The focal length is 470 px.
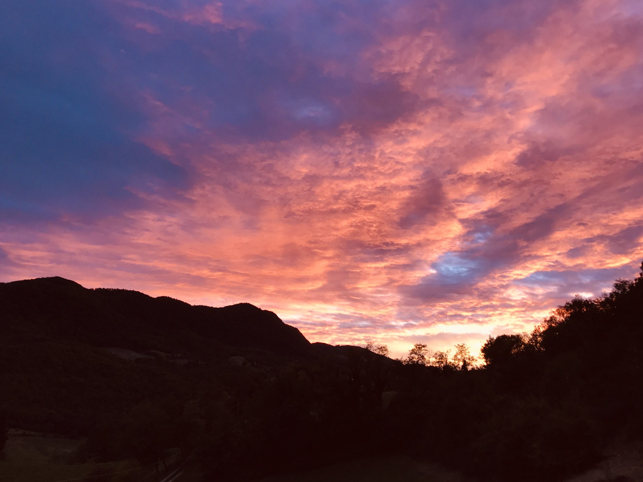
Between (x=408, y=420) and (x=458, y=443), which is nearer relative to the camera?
(x=458, y=443)

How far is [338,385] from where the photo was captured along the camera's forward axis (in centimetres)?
6112

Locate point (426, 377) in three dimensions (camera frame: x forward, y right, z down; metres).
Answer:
(59.29, 13.42, 17.62)

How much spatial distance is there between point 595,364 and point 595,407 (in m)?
7.96

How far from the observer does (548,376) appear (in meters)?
48.5

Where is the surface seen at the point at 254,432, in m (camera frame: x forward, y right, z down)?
(59.23, -8.61, 24.76)

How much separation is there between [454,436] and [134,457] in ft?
169

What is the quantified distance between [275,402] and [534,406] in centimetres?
3392

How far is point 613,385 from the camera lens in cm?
4068

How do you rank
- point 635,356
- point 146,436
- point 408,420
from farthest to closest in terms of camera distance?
point 146,436
point 408,420
point 635,356

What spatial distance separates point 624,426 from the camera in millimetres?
36272

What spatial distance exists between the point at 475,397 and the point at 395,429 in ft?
46.2

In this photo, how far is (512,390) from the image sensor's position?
5534cm

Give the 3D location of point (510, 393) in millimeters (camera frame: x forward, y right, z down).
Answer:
(53375, 21835, 17699)

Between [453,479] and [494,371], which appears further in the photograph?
[494,371]

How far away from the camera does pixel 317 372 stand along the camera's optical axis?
61.9 m

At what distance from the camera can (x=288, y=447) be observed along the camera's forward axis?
2309 inches

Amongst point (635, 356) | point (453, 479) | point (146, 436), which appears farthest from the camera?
point (146, 436)

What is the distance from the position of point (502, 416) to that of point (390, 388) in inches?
928

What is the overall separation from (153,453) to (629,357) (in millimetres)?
64094

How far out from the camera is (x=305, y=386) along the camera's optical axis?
60.2 m

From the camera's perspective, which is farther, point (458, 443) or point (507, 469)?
point (458, 443)

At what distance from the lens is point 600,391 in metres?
41.9
